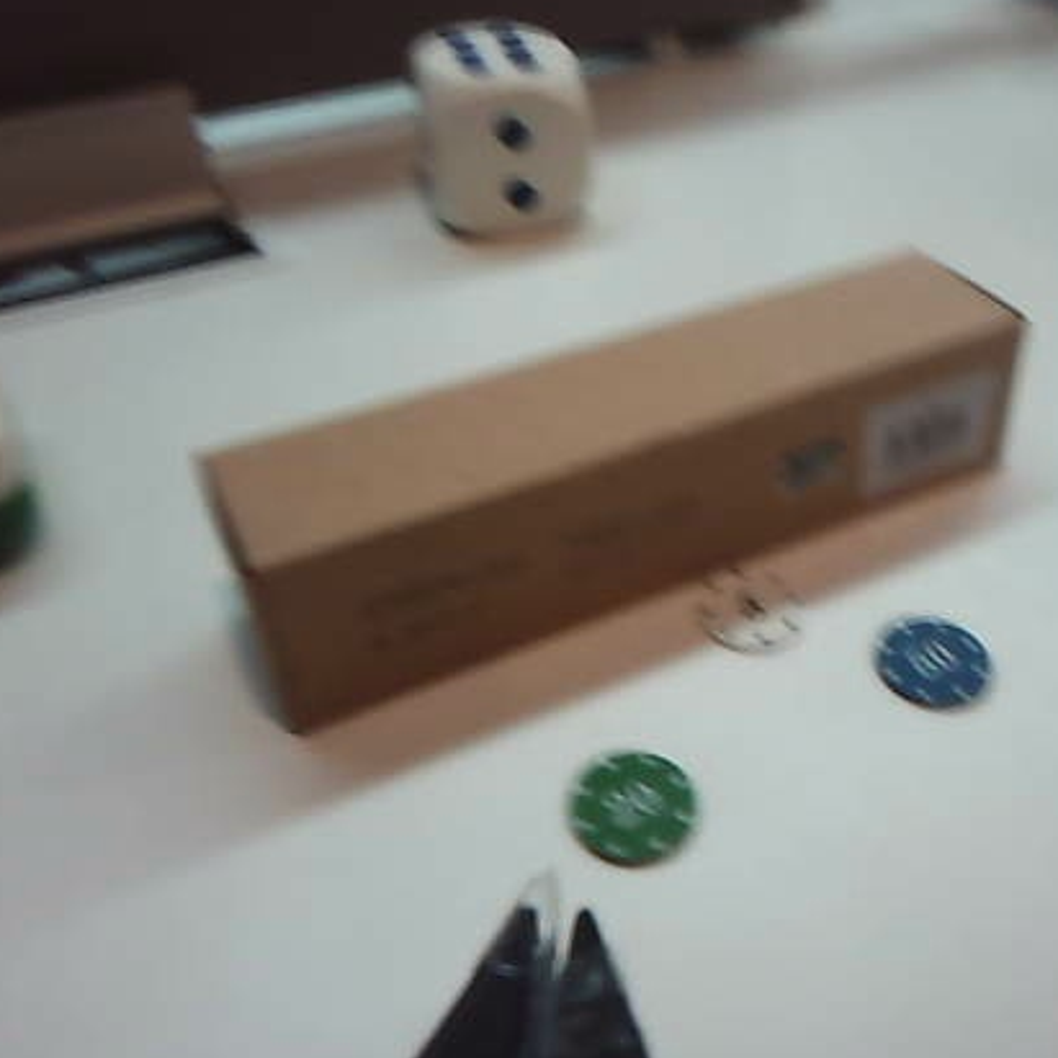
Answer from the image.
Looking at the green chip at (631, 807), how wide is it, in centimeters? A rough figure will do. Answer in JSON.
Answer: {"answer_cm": 4}
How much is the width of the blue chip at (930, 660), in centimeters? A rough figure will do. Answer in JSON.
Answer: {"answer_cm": 4}
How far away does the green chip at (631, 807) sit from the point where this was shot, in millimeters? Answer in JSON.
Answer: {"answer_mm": 343}
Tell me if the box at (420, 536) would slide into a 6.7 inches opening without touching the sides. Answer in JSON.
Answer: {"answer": true}
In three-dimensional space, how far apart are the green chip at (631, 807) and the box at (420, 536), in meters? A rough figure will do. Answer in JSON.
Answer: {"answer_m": 0.10}
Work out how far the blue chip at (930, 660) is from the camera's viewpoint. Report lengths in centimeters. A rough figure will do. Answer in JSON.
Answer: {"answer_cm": 39}
